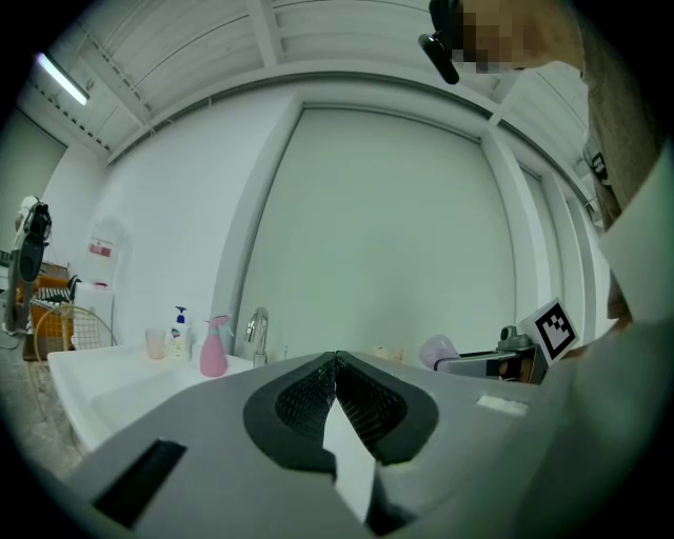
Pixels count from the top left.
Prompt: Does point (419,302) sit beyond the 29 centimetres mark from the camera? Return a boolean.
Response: True

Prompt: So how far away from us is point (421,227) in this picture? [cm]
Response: 73.8 centimetres.

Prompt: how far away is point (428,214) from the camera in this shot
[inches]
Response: Roughly 29.7 inches.

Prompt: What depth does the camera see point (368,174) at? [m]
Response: Maybe 0.808 metres.

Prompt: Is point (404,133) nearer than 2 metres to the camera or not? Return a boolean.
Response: True

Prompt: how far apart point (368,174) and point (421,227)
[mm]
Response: Straight line: 419 millimetres.

